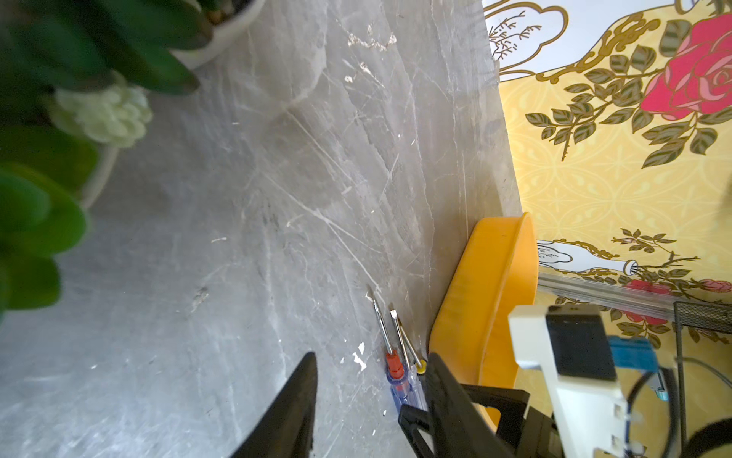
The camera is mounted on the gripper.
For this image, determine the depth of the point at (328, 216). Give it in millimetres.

The point at (328, 216) sits about 185 millimetres away.

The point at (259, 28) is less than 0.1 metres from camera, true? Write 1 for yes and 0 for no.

0

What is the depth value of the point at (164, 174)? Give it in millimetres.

Approximately 116 millimetres.

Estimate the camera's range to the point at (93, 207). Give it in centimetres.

Somewhere near 10 centimetres.

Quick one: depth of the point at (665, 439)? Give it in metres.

Maybe 0.52 metres.

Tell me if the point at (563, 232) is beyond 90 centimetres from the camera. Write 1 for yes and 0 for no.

0

